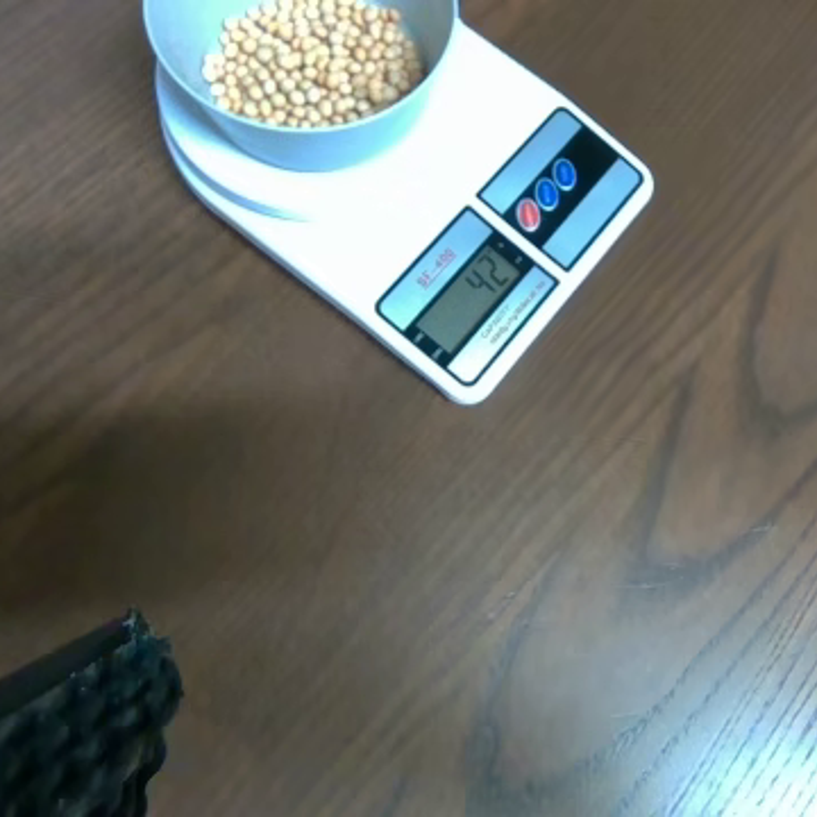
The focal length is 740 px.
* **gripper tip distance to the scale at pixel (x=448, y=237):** 266 millimetres
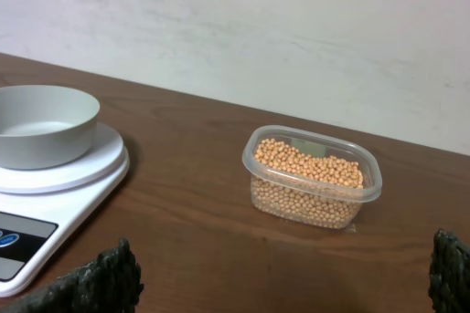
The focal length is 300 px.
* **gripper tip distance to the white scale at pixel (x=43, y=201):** 297 millimetres
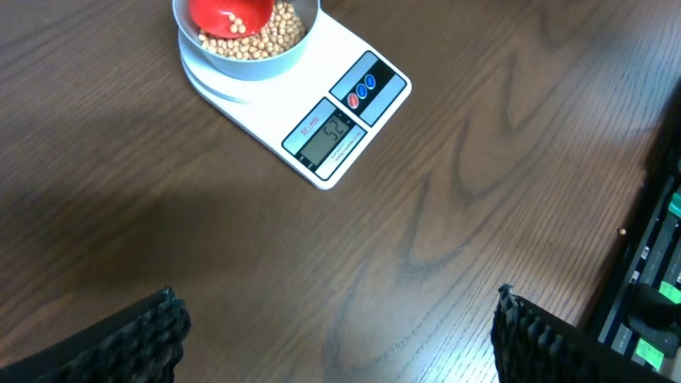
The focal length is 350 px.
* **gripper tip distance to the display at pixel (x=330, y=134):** 254 millimetres
